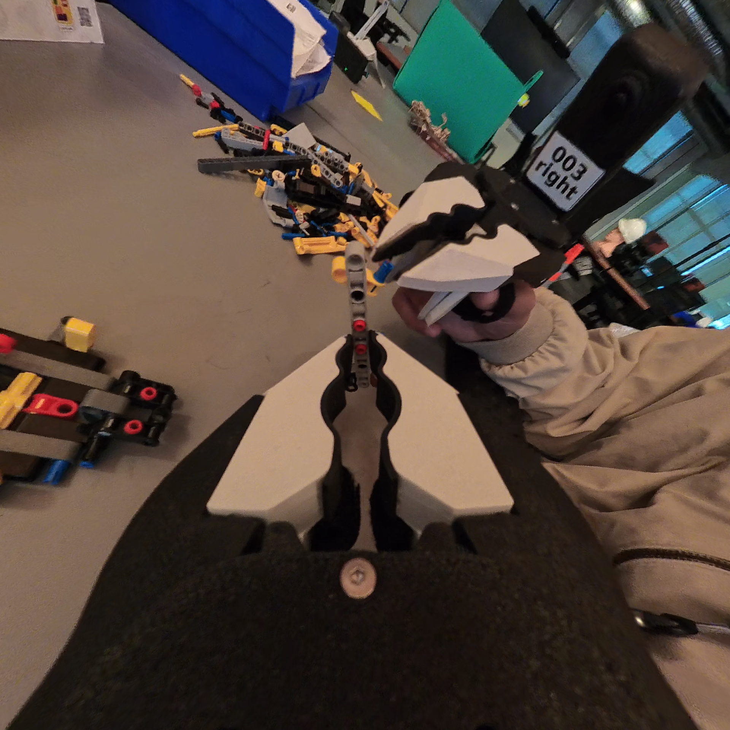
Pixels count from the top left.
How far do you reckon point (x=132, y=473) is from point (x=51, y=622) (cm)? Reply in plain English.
roughly 5.1 cm

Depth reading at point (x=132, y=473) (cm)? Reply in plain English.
Maybe 13.8 cm.

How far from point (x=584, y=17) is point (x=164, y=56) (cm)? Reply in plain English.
My estimate is 677.1 cm.

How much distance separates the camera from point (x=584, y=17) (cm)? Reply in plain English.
424.2 cm or so.

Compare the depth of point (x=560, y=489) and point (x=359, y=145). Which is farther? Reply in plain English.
That would be point (x=359, y=145).

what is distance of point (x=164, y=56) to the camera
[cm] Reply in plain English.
About 34.0 cm from the camera.

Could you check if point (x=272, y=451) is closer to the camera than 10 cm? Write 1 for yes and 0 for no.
1

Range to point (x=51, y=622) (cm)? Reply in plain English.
Maybe 10.5 cm.

